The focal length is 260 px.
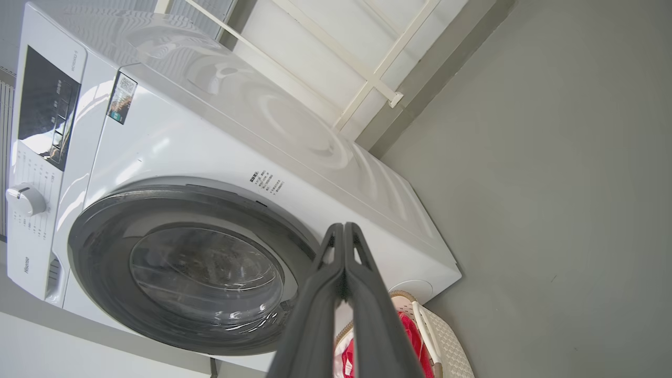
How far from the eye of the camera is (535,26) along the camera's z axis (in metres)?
0.76

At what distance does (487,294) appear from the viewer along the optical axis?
1.688ft

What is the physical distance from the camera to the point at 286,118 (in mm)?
595

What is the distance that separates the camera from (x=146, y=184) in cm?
39.6

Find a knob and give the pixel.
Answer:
(24, 200)

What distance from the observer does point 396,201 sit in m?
0.67

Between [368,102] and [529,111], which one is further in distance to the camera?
[368,102]

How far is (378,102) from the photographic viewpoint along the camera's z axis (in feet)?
4.28

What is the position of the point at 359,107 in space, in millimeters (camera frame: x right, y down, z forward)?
(129, -540, 1323)

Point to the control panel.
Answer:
(46, 105)

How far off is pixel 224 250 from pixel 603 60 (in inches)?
36.19

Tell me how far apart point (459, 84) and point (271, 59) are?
0.83m

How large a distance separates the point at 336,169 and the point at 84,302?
2.028 ft

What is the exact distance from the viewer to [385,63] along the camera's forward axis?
3.806 ft

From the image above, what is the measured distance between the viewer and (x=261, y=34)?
1.12m

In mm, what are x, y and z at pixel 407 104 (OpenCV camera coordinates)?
(319, -471, 1122)

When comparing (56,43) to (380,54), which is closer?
(56,43)

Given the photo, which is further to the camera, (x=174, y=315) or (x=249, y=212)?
(x=174, y=315)

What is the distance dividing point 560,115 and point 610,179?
0.709 ft
